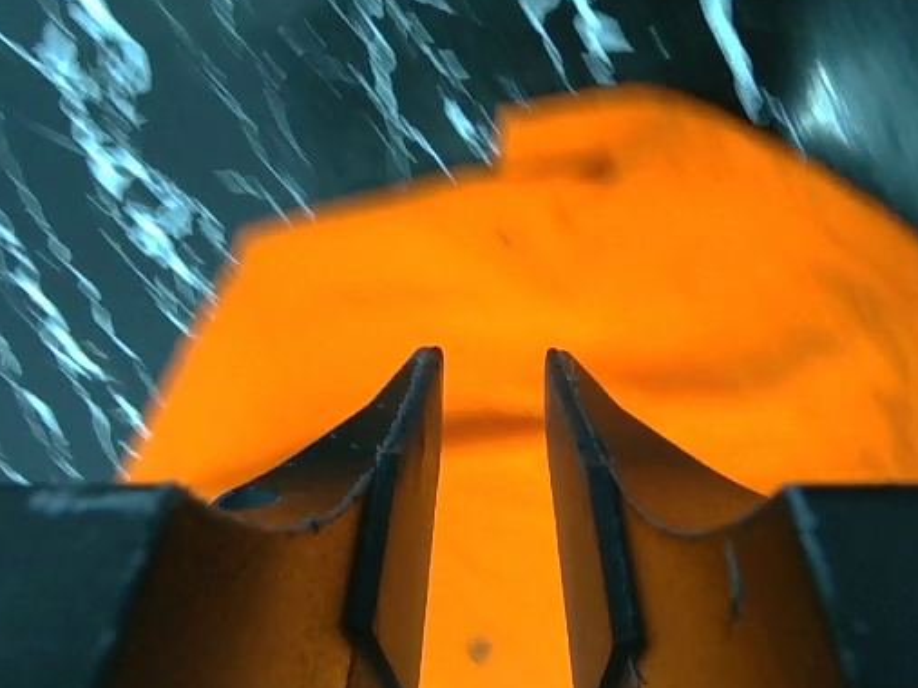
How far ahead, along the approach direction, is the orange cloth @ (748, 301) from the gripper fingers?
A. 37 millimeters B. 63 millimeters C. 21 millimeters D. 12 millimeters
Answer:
B
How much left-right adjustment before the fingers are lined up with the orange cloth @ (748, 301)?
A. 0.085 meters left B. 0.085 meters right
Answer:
B
